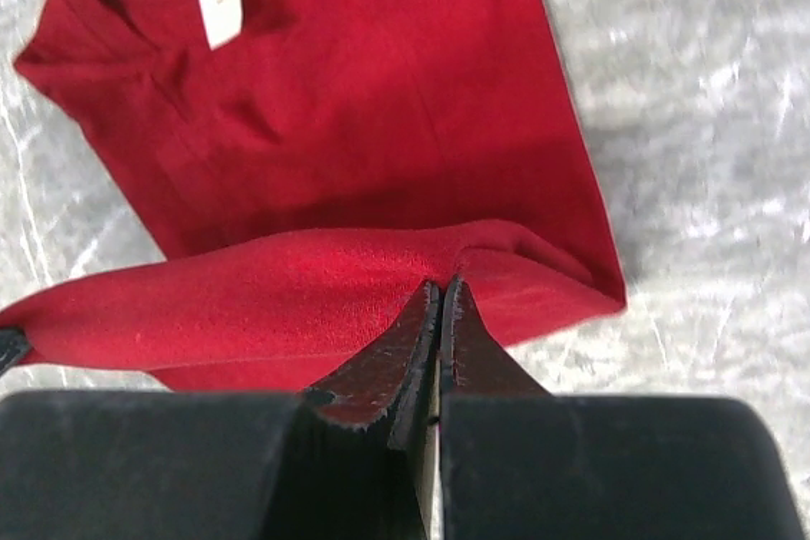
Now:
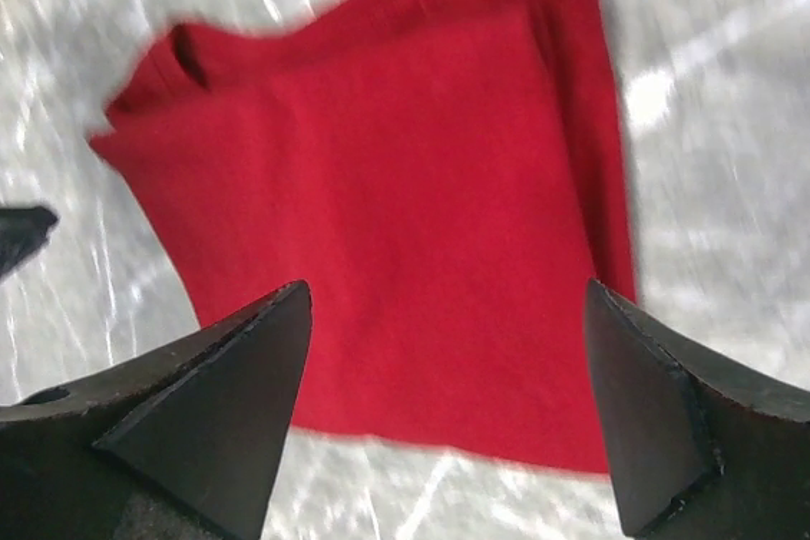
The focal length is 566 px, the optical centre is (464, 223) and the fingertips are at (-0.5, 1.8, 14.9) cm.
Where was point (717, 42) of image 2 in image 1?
out of view
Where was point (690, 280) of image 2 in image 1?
[617, 75]
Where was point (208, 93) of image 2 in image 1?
[127, 21]
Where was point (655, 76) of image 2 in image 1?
out of view
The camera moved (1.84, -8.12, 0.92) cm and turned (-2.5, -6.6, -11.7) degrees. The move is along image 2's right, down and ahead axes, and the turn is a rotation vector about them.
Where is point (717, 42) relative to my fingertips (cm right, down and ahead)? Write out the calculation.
Same point in image 1: out of view, so can't triangulate
Depth by eye ≈ 19.4 cm
Right of the camera ≈ 8.8 cm
Down from the camera ≈ -6.3 cm
Offset = (right, down, depth) - fingertips = (8.8, -6.3, 19.4) - (-0.5, 1.8, 14.9) = (9.3, -8.1, 4.5) cm
Between the fingers? no
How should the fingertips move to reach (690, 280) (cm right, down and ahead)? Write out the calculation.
Same point in image 1: (617, 75)
Lens distortion: small
Corrected for the turn = (617, 75) rotated by (2.5, 6.6, 11.7) degrees = (723, 85)
Shift in y = 85 - 280 = -195 px
Pixels from centre = 85 - 223 = -138 px
Depth = (focal length × move down - pixels from centre × move ahead) / shift = (566 × (-8.12) - (-138) × 0.92) / (-195) = (-4595.92 - (-126.96)) / (-195) = -4468.96 / (-195) = 22.9 cm
Right of the camera = (x - centre x) × depth / focal length = (690 - 464) × 22.9 / 566 = 9.1 cm
Down from the camera = (y - centre y) × depth / focal length = (280 - 223) × 22.9 / 566 = 2.3 cm
Offset = (right, down, depth) - fingertips = (9.1, 2.3, 22.9) - (-0.5, 1.8, 14.9) = (9.6, 0.5, 8.0) cm
Between the fingers? no
